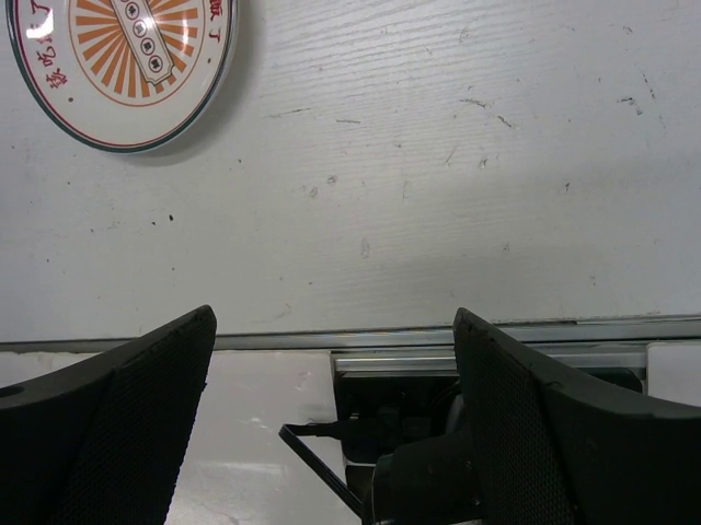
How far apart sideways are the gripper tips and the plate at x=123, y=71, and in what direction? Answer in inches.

6.2in to the left

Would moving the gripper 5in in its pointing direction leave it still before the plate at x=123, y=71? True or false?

True

